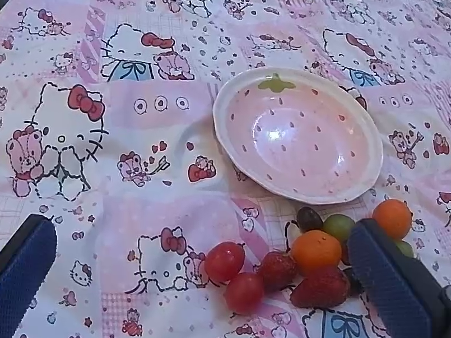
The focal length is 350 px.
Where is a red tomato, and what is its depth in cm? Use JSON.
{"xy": [225, 260], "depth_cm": 24.5}
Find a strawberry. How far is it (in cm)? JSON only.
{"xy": [325, 288], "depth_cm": 22.4}
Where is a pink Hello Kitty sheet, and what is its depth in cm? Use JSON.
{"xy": [75, 113], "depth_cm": 33.2}
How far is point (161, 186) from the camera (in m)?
0.308
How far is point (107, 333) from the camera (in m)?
0.210
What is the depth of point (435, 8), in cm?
70.5
